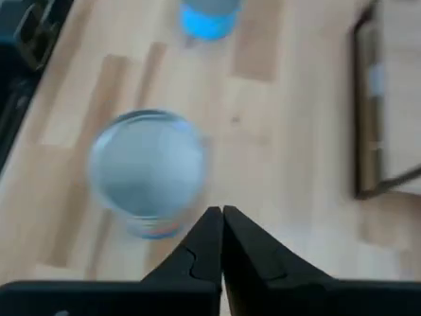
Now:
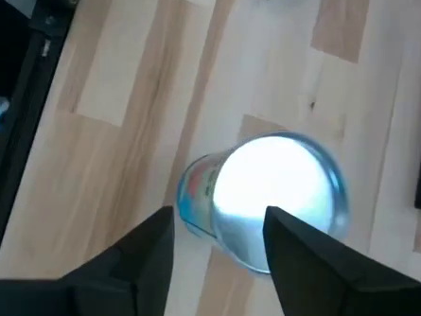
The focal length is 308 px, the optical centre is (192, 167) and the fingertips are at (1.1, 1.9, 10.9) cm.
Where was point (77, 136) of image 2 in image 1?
[38, 160]
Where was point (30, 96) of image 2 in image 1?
[4, 138]
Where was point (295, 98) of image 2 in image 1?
[221, 117]
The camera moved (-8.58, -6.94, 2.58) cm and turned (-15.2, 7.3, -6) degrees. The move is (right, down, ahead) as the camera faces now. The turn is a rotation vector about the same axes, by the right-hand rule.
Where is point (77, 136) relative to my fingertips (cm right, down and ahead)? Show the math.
Match in image 1: (38, 160)
Lens distortion: small
Corrected for the turn = (38, 160) rotated by (15.2, -7.3, 6) degrees = (-18, 51)
Disparity in x = -18 - 77 = -95 px
Pixels from centre = -18 - 192 = -210 px
Depth = (focal length * move right - pixels from centre * move ahead) / disparity = (308 * (-8.58) - (-210) * 2.58) / (-95) = (-2642.64 - (-541.8)) / (-95) = -2100.84 / (-95) = 22.1 cm
Right of the camera = (x - centre x) * depth / focal length = (77 - 192) * 22.1 / 308 = -8.3 cm
Down from the camera = (y - centre y) * depth / focal length = (136 - 167) * 22.1 / 308 = -2.2 cm
From the fingertips = (right, down, depth) - fingertips = (-8.3, -2.2, 22.1) - (1.1, 1.9, 10.9) = (-9.4, -4.1, 11.2) cm
If I closed now, would that point be between the fingertips? no
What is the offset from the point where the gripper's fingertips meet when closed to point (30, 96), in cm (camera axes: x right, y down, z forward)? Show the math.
Match in image 1: (4, 138)
Lens distortion: small
Corrected for the turn = (4, 138) rotated by (15.2, -7.3, 6) degrees = (-63, 18)
Disparity in x = -63 - 30 = -93 px
Pixels from centre = -63 - 192 = -255 px
Depth = (focal length * move right - pixels from centre * move ahead) / disparity = (308 * (-8.58) - (-255) * 2.58) / (-93) = (-2642.64 - (-657.9)) / (-93) = -1984.74 / (-93) = 21.3 cm
Right of the camera = (x - centre x) * depth / focal length = (30 - 192) * 21.3 / 308 = -11.2 cm
Down from the camera = (y - centre y) * depth / focal length = (96 - 167) * 21.3 / 308 = -4.9 cm
From the fingertips = (right, down, depth) - fingertips = (-11.2, -4.9, 21.3) - (1.1, 1.9, 10.9) = (-12.3, -6.8, 10.4) cm
If I closed now, would that point be between the fingertips? no
